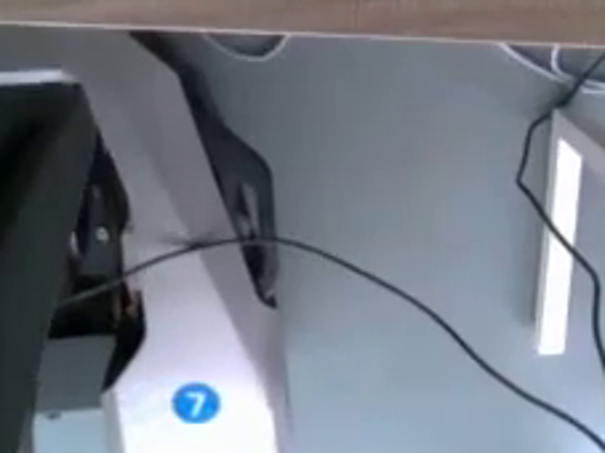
[INFO] the point at (446,150) camera distance: 106.1 centimeters
[INFO] the point at (350,230) camera distance: 108.7 centimeters
[INFO] the point at (270,78) camera distance: 101.6 centimeters
[INFO] the point at (435,337) camera distance: 114.6 centimeters
[INFO] the point at (587,102) camera distance: 107.2 centimeters
[INFO] the point at (473,174) camera distance: 107.3 centimeters
[INFO] distance from camera to the point at (283,94): 102.3 centimeters
